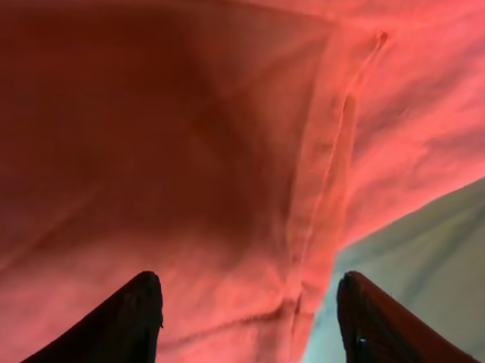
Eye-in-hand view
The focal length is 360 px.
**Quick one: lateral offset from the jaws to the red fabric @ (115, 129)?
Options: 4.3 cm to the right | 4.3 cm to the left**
4.3 cm to the left

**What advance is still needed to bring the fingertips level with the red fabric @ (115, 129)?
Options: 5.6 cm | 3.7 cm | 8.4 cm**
3.7 cm

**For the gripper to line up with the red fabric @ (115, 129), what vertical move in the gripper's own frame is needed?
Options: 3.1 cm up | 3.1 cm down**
3.1 cm up

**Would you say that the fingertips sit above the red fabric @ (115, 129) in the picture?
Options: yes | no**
no

